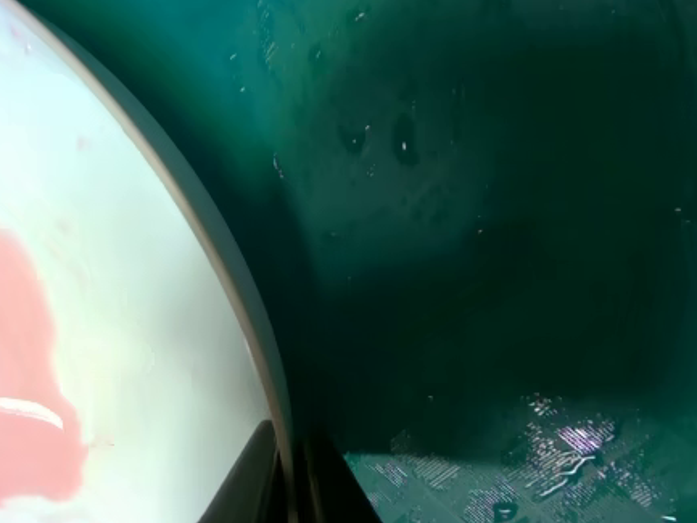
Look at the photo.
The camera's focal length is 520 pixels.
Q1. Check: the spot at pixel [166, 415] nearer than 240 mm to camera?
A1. Yes.

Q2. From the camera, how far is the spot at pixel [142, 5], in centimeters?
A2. About 8.2 cm.

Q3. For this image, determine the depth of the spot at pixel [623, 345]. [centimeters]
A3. About 8.1 cm.

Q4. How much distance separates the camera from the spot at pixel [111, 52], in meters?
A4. About 0.086 m.

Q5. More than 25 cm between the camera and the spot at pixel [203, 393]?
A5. No.

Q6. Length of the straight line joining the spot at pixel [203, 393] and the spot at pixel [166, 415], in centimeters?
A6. About 1.2 cm.

